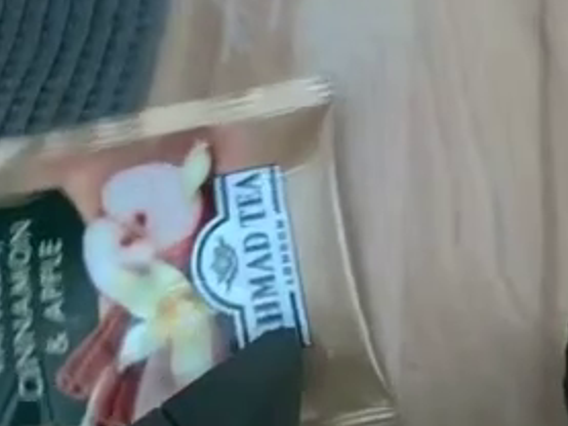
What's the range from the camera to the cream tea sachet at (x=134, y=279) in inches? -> 5.1
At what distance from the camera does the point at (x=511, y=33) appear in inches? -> 5.1
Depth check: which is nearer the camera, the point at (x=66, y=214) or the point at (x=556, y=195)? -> point at (x=556, y=195)
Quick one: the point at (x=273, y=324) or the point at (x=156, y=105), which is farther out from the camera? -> point at (x=156, y=105)
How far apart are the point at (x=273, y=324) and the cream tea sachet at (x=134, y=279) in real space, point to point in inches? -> 1.1
